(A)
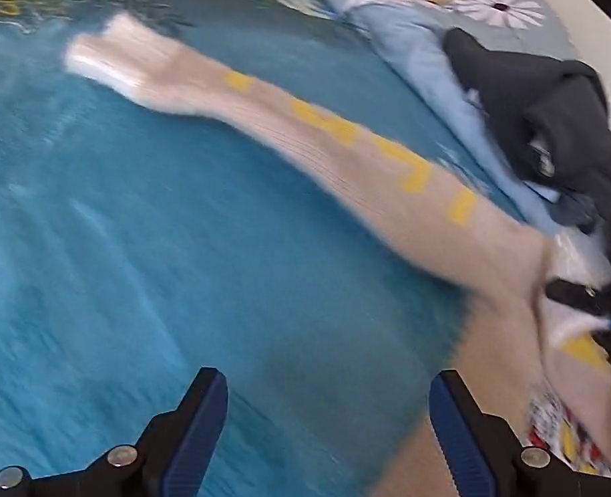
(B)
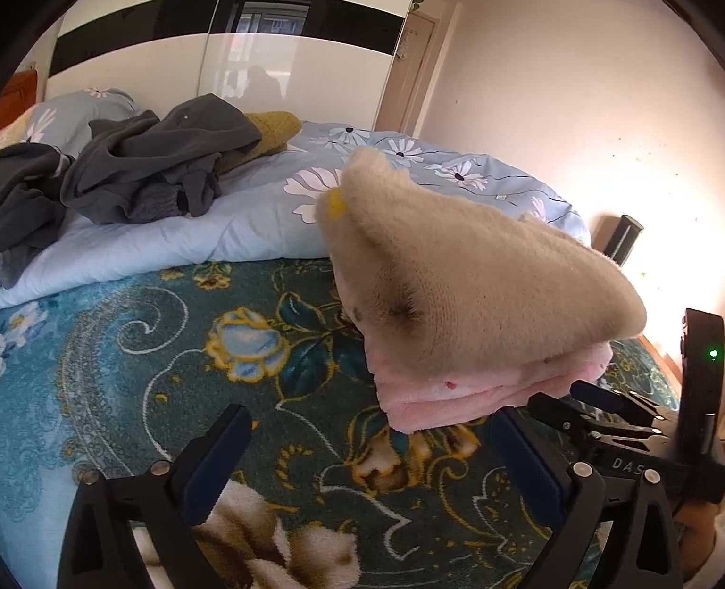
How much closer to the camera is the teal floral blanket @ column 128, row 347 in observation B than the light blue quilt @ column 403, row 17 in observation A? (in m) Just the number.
0.336
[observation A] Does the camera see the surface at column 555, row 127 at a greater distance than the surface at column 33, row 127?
yep
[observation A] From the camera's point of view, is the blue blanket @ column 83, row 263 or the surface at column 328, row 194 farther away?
surface at column 328, row 194
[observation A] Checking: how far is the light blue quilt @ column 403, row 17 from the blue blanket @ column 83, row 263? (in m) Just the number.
0.565
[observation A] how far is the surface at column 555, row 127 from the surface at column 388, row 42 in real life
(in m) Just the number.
0.269
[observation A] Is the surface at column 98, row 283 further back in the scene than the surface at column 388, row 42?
nope
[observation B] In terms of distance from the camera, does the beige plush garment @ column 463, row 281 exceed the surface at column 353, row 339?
nope
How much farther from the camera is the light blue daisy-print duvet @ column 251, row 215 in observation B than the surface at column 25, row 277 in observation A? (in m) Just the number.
0.182
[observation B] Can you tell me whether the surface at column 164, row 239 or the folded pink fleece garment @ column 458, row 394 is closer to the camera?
folded pink fleece garment @ column 458, row 394
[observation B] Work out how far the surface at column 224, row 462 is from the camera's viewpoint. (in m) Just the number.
0.078
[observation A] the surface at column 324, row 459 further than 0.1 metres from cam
yep
